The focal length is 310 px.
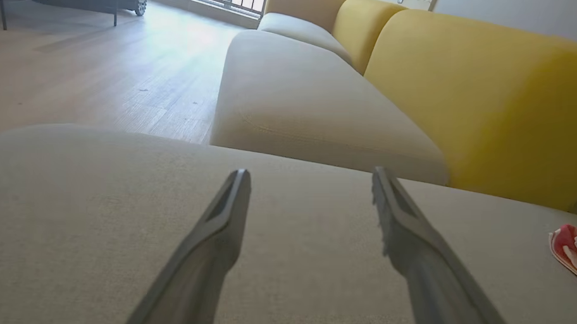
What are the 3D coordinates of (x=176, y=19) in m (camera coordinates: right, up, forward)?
(-1.004, 1.275, 2.727)

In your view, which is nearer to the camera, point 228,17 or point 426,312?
point 426,312

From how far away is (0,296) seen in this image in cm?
21.2

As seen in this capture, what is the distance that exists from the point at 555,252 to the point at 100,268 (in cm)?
52.8

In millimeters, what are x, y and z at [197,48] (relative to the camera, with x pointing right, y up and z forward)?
(-641, 796, 2149)

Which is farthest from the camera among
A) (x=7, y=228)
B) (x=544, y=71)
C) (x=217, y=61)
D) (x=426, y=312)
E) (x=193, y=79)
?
(x=217, y=61)

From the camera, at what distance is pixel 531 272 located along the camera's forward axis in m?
0.360

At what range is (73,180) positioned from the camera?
1.054ft

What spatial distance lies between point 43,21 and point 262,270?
232.4cm

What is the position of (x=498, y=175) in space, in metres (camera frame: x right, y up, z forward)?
(0.497, -0.035, 0.711)

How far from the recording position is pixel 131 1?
2424mm

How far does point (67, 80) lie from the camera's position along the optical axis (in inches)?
50.79

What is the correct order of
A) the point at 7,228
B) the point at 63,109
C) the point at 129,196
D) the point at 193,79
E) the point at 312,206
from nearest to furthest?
the point at 7,228
the point at 129,196
the point at 312,206
the point at 63,109
the point at 193,79

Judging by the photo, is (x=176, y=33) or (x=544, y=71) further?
(x=176, y=33)

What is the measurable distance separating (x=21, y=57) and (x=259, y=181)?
157.8 cm

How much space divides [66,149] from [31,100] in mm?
1005

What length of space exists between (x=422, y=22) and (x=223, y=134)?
0.979 m

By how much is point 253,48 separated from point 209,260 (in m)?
1.116

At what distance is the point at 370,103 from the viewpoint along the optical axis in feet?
2.900

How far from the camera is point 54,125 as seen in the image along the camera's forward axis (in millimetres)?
420

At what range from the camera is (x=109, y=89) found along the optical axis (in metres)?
1.320

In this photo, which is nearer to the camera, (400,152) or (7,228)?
(7,228)

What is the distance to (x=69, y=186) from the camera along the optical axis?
12.29 inches
